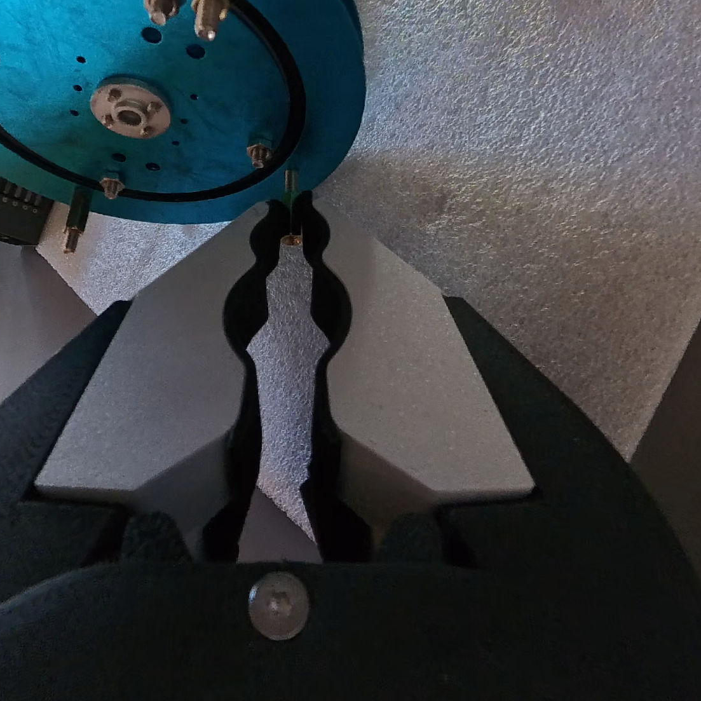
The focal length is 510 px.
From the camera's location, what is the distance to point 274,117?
0.391 feet

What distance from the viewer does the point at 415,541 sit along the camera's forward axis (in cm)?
6.5

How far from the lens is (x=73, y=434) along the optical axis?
7.1 centimetres

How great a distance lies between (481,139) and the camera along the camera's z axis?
0.428 feet

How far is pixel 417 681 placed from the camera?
0.174 feet

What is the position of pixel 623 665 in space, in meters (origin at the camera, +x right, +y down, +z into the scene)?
(0.024, 0.027, 0.056)

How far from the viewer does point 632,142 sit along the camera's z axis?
0.11 metres

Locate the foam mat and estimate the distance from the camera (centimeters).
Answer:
(577, 166), 11.7 centimeters

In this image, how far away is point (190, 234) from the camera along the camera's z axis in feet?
0.62

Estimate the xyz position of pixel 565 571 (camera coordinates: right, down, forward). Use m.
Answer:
(0.023, 0.023, 0.065)

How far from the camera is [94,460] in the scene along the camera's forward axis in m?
0.07
